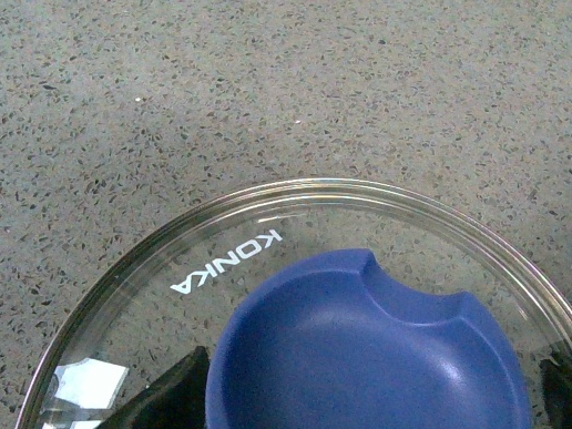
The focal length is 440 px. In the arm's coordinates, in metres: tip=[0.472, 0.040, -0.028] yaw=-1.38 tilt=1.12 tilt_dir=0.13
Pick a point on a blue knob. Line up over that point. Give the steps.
Blue knob: pixel (367, 389)
Spot straight below the gripper: (370, 365)
Offset right in the image ~ -0.004 m
Offset up in the image ~ -0.010 m
Image right, in the arm's axes = (cos(yaw), sin(yaw)) = (cos(-1.38), sin(-1.38)) = (0.190, -0.982)
Image up, in the arm's axes = (-sin(yaw), cos(yaw)) = (0.982, 0.190)
Move = offset right * image right + offset up * image up = -0.004 * (0.190, -0.982) + (-0.010) * (0.982, 0.190) = (-0.011, 0.002) m
New position = tip + move = (0.472, 0.040) + (-0.011, 0.002) = (0.461, 0.042) m
Length of the move = sqrt((-0.011)**2 + 0.002**2) = 0.011 m
Already lined up (within 0.02 m)? 0.011 < 0.02, so yes
